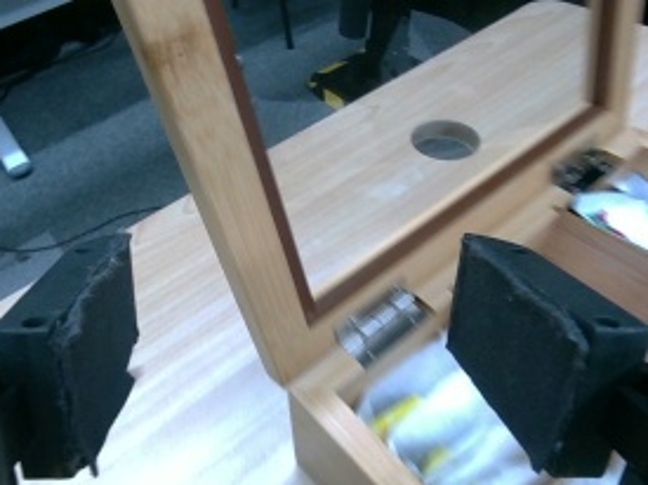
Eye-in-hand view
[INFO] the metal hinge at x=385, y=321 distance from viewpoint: 20.1 cm
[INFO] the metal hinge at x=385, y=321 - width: 1.7 cm
